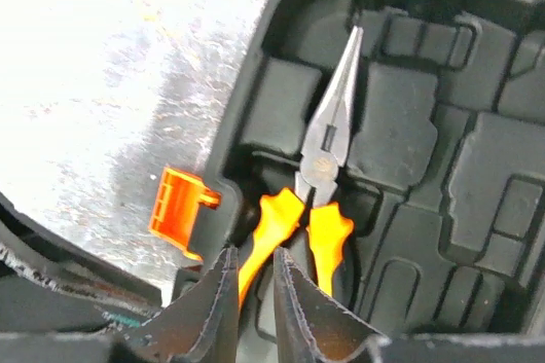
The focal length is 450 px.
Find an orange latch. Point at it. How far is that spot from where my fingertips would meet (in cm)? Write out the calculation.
Where the fingertips would meet: pixel (256, 257), depth ≈ 14.9 cm
Orange latch: pixel (184, 193), depth ≈ 23.4 cm
Ahead = object depth - fingertip depth = 23.4 - 14.9 = 8.5 cm
Right of the fingertips ≈ -3.8 cm
Down from the fingertips ≈ -2.4 cm
Total distance = √(ahead² + right² + down²) = √(8.5² + (-3.8)² + (-2.4)²) = 9.6 cm
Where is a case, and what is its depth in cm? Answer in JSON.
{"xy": [517, 178], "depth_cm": 16.9}
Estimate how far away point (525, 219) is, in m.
0.169
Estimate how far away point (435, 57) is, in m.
0.193
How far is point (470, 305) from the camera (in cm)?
19.5
